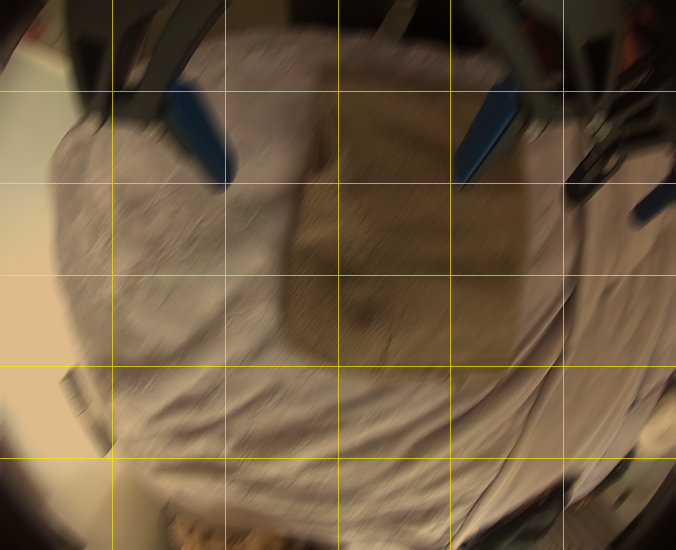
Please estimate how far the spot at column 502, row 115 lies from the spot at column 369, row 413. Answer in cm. 27.4
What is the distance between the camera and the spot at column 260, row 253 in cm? 21.8
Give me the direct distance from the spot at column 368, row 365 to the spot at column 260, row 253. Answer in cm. 14.1
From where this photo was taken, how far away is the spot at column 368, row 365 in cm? 22.9
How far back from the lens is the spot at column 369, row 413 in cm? 24.0
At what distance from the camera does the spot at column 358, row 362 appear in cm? 22.8
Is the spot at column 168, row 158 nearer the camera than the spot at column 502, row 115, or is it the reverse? spot at column 502, row 115
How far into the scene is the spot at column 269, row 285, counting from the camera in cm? 22.3
